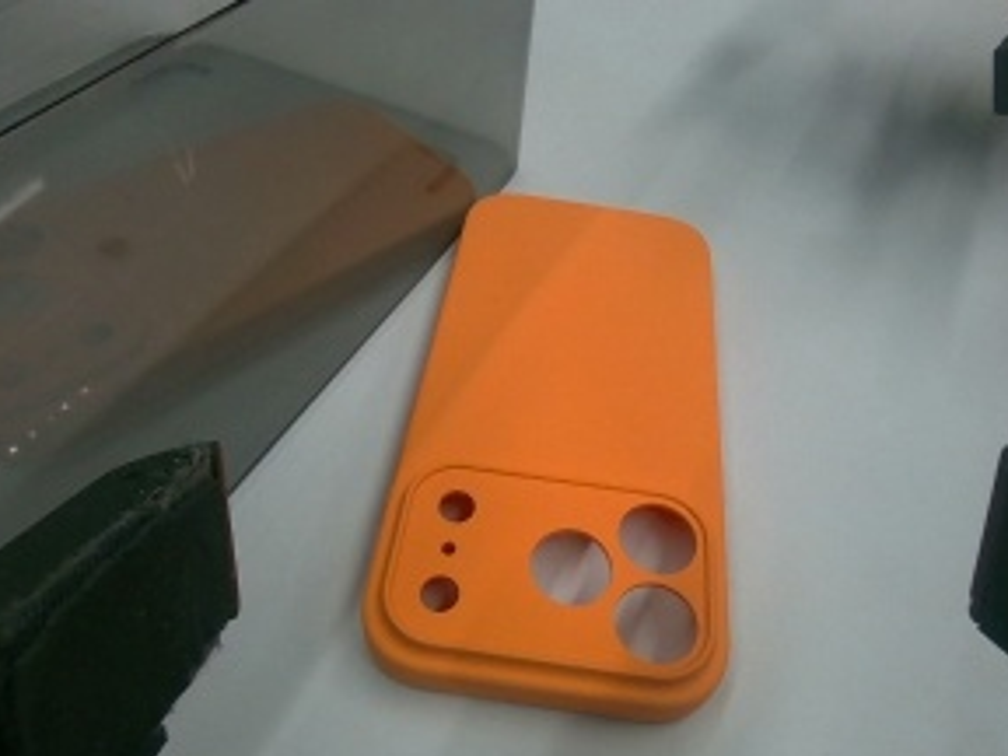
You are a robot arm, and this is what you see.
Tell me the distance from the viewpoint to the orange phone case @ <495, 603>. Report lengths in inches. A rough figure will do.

about 6 inches

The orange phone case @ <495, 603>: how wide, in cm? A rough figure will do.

about 7 centimeters

